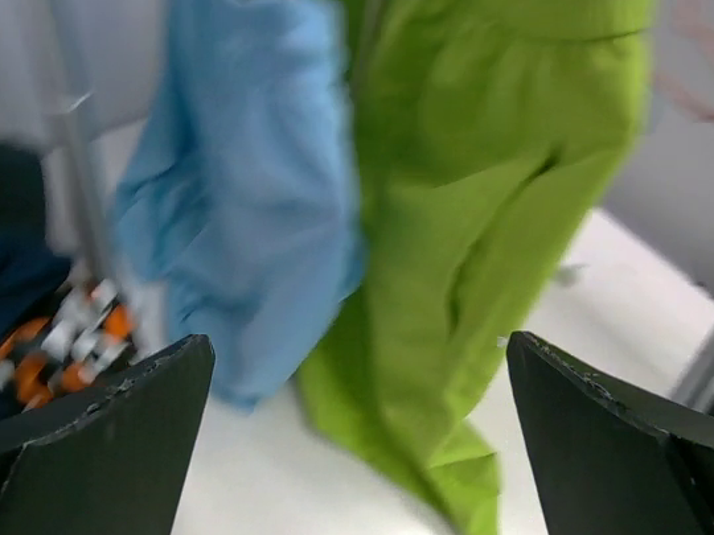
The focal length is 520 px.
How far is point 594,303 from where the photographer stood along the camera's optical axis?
25.97 inches

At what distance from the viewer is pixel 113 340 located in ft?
1.227

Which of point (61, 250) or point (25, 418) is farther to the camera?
point (61, 250)

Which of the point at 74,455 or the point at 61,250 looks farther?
the point at 61,250

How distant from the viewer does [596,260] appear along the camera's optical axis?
27.78 inches

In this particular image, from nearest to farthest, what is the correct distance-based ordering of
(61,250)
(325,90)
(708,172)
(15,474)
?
1. (15,474)
2. (325,90)
3. (61,250)
4. (708,172)

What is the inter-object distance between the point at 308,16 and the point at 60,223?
1.110 feet

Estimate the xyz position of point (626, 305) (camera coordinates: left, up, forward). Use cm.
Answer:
(-35.1, -4.9, 66.9)

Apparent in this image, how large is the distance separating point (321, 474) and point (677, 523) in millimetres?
430

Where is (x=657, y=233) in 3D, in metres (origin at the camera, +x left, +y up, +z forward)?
(-0.460, 0.053, 0.782)

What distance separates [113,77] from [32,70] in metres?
0.090

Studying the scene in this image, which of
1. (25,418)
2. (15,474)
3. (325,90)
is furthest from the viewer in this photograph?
(325,90)

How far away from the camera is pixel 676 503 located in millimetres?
69

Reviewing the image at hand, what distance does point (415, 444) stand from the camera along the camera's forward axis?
0.410 meters

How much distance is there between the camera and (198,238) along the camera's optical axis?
0.503 m

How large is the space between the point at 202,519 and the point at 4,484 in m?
0.411

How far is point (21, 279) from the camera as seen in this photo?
0.385 m

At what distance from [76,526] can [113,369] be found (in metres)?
0.307

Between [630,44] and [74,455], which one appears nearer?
[74,455]

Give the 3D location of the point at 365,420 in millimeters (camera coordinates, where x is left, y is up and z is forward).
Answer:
(-7, -141, 477)

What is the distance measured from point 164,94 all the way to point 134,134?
240mm

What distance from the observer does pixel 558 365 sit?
11.3cm

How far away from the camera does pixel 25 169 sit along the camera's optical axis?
16.70 inches
